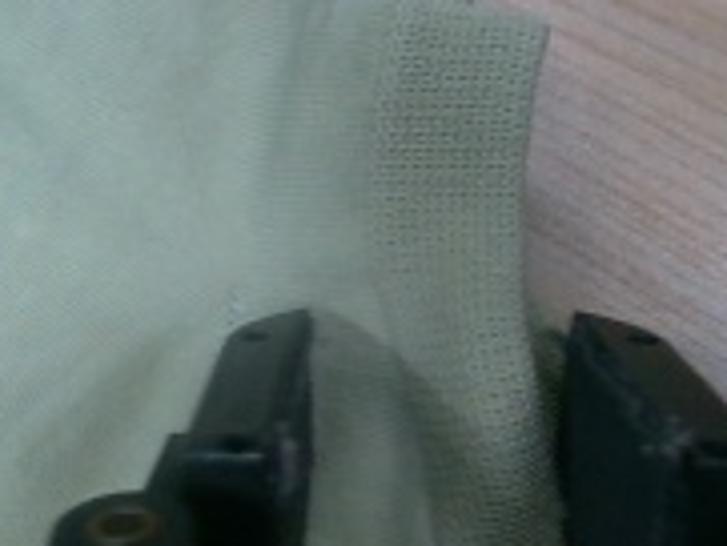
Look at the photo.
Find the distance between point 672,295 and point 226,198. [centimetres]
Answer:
6.0
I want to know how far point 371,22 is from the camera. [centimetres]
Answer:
8.9
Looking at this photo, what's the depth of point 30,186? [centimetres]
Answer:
12.6
